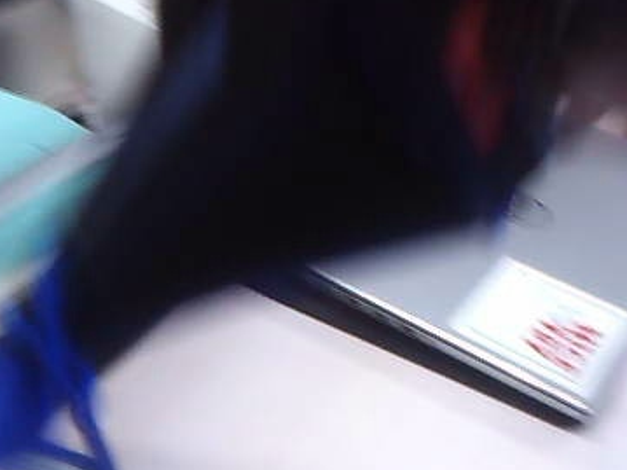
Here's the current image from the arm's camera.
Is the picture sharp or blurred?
Blurred
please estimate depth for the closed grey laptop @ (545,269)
about 21.7 inches
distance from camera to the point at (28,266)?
about 18.0 inches
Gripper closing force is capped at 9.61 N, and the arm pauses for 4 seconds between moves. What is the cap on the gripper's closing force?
The gripper's closing force is capped at 9.61 N.
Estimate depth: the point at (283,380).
about 19.2 inches
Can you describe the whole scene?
A large, dark, out-of-focus shape covers much of the view above a pale surface. On the right is a flat grey item that looks like a laptop, with a white patch bearing red marks near its corner. Something teal is at the left edge, and blue cord-like strands are at the lower left.
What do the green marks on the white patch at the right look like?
The marks are red, not green; they look like scribbled writing.
